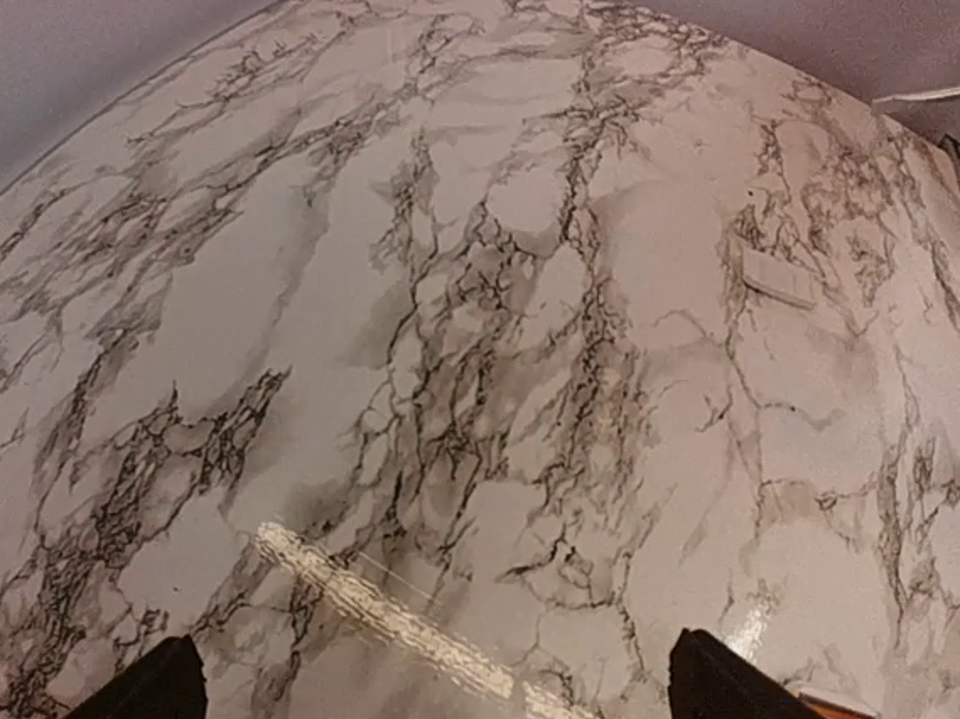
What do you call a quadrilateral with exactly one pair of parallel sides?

A trapezoid (trapezium in British English)

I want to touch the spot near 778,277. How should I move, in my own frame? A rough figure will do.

0.20 m to the right, 0.02 m up, 0.23 m forward

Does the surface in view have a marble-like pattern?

Yes, it is pale with dark grey veins running across it.

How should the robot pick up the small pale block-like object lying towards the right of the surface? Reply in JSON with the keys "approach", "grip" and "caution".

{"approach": "come down from above with the fingers on either side of its long edges", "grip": "close gently across its narrow width", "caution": "its pale colour blends into the surface, so confirm its edges before closing"}

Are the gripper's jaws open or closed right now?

The gripper is open, with its two dark fingertips well apart.

